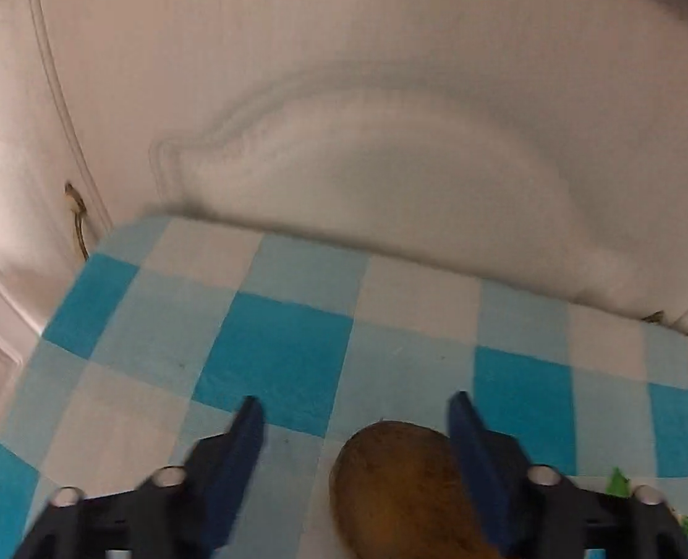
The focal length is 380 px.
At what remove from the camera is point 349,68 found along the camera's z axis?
0.430ft

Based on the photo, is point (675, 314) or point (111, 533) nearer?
point (111, 533)

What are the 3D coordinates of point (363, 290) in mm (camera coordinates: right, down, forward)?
(9, 6, 184)

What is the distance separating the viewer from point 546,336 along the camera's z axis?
178 millimetres

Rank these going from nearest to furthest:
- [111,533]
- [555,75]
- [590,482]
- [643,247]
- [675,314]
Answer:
[111,533] → [555,75] → [590,482] → [643,247] → [675,314]

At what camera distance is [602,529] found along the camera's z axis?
0.184 feet

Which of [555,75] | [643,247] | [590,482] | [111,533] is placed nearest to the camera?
[111,533]

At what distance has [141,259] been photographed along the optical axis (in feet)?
0.602

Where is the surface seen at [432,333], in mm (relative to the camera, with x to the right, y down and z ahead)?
(41, 25, 173)

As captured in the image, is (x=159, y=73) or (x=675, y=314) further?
(x=675, y=314)

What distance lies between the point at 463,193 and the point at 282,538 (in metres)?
0.161

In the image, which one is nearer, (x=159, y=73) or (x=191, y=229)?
(x=159, y=73)

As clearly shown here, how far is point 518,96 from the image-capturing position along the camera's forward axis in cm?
12.1

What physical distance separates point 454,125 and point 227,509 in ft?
0.498

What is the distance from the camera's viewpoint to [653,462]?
134 millimetres

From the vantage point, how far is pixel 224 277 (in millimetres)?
181

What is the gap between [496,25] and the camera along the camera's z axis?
0.103 m

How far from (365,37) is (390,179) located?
0.220ft

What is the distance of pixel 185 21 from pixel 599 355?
26.2cm

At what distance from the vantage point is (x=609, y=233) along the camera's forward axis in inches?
6.02

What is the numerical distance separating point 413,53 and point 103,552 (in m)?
0.178

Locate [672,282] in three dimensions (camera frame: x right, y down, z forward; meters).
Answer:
(0.190, -0.002, 0.159)

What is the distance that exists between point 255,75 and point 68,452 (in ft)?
0.583
